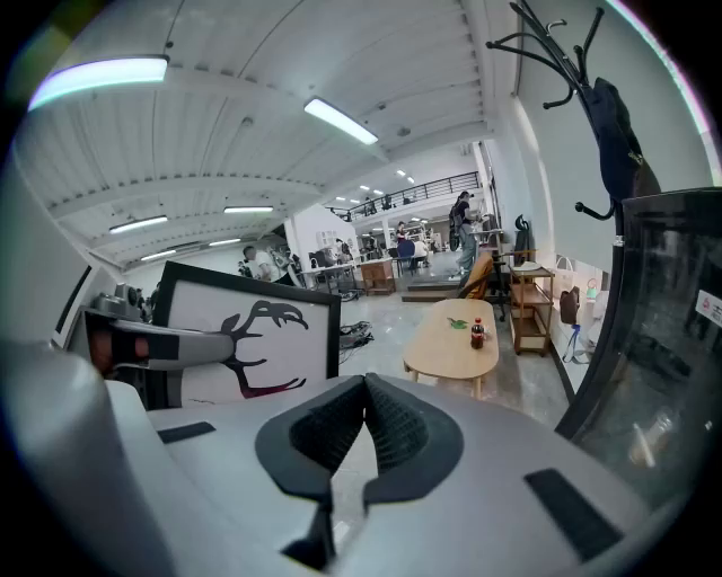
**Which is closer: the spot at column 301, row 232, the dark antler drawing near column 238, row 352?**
The dark antler drawing near column 238, row 352, by the look of it.

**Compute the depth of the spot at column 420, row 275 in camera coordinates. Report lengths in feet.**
That's 12.3 ft.

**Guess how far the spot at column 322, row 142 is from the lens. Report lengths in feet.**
The depth is 7.3 ft.

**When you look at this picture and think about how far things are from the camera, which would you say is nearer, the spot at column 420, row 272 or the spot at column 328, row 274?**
Should be the spot at column 420, row 272.

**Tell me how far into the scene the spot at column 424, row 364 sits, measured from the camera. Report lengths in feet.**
About 2.6 ft from the camera.

